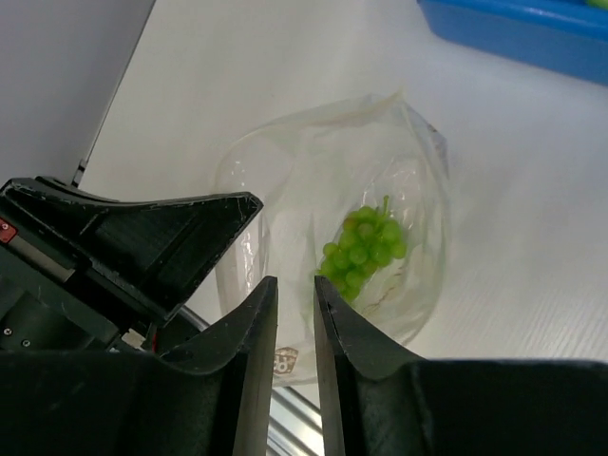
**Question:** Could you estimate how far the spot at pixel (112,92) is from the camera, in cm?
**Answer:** approximately 63.9 cm

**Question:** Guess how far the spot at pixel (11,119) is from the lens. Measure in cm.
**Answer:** approximately 55.3 cm

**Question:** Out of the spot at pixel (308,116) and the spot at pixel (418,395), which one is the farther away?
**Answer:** the spot at pixel (308,116)

